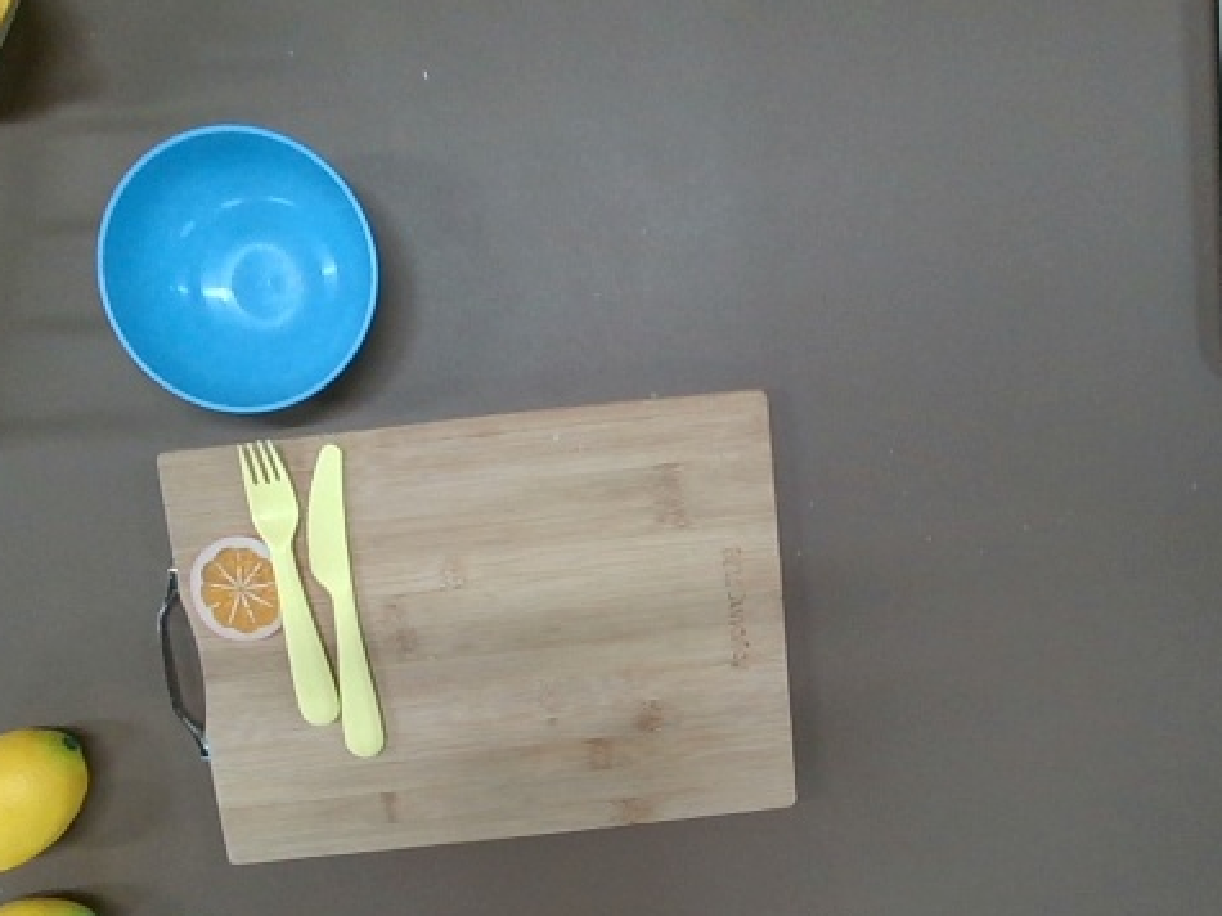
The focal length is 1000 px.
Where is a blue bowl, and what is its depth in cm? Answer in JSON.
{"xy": [237, 266], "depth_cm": 51.7}
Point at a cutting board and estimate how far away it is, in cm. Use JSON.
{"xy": [505, 631], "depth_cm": 55.1}
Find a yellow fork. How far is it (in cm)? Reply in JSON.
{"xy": [294, 580], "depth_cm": 53.8}
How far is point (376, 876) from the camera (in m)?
0.59
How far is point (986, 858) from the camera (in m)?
0.59
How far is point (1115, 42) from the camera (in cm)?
52.5
